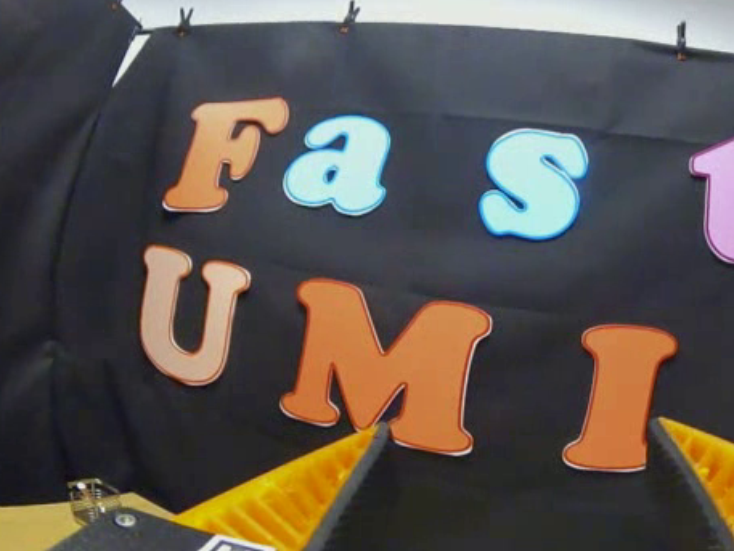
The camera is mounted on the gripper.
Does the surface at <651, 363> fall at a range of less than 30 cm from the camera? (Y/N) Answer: N
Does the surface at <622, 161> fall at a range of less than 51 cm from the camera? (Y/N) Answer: N
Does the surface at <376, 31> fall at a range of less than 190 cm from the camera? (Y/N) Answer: Y
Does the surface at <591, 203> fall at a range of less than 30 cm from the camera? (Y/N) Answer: N
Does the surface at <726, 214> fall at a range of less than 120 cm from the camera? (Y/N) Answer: Y
